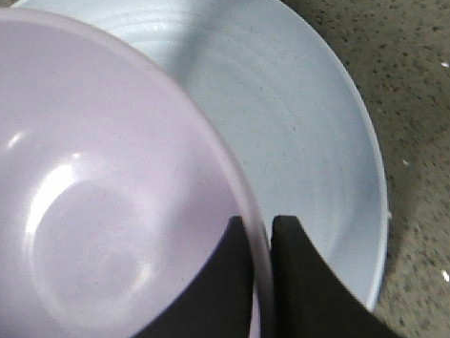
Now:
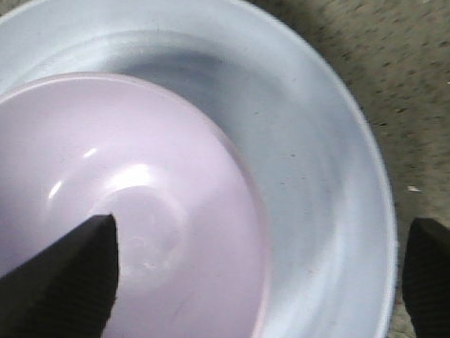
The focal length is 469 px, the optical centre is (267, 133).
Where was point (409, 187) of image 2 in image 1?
[403, 161]
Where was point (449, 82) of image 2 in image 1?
[440, 64]
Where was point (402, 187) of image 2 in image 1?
[397, 161]
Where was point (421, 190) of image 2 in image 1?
[414, 164]
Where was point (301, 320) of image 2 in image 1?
hidden
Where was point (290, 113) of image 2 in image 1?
[291, 88]
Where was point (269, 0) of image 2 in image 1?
out of view
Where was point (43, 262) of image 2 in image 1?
on the gripper
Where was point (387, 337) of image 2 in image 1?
[376, 300]
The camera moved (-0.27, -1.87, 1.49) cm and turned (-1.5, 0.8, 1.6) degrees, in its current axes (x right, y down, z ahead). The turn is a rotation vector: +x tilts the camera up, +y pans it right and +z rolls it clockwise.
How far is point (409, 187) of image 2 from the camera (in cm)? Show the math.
Match in image 1: (403, 161)
Lens distortion: small
Without the rotation = (403, 161) rotated by (1.5, -0.8, -1.6) degrees = (396, 145)
Shift in y = 145 - 187 = -42 px
Pixels from centre = 145 - 133 = 12 px
Depth = (focal length * move down - pixels from centre * move ahead) / shift = (469 * (-1.87) - 12 * 1.49) / (-42) = (-877.03 - 17.88) / (-42) = -894.91 / (-42) = 21.3 cm
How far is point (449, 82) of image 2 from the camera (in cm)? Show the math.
Match in image 1: (440, 64)
Lens distortion: small
Without the rotation = (440, 64) rotated by (1.5, -0.8, -1.6) degrees = (431, 47)
Shift in y = 47 - 82 = -35 px
Pixels from centre = 47 - 133 = -86 px
Depth = (focal length * move down - pixels from centre * move ahead) / shift = (469 * (-1.87) - (-86) * 1.49) / (-35) = (-877.03 - (-128.14)) / (-35) = -748.89 / (-35) = 21.4 cm
